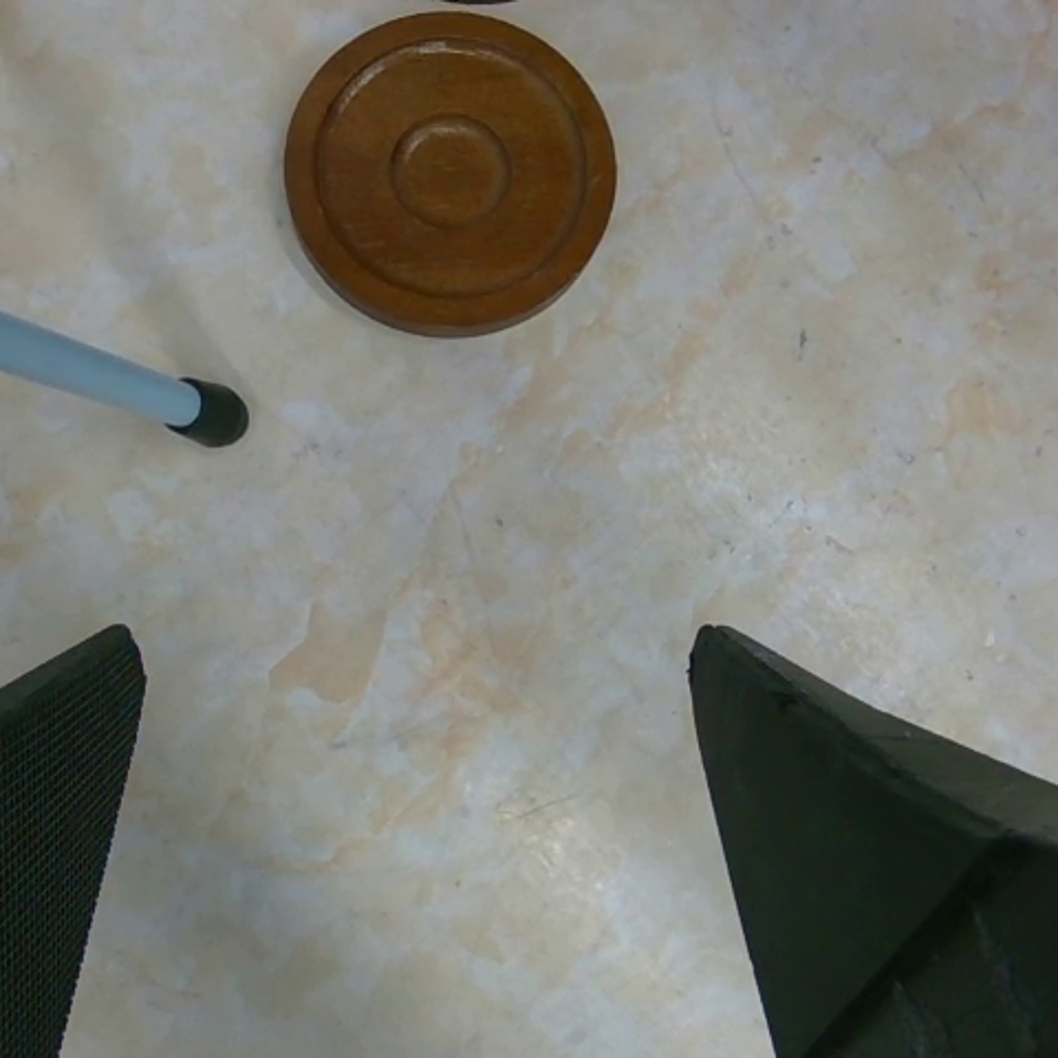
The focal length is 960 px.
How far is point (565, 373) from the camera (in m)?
0.319
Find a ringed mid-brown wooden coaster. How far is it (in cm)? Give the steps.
Location: (448, 164)
Edge pixels: (285, 175), (616, 175)
Span in the image = 616 - 285 = 331 px
Physical span ~ 11.0 cm
Distance = focal length * physical span / span in the image = 960 * 11.0 / 331 = 31.9 cm
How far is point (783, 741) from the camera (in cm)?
11.1
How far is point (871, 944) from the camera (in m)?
0.091
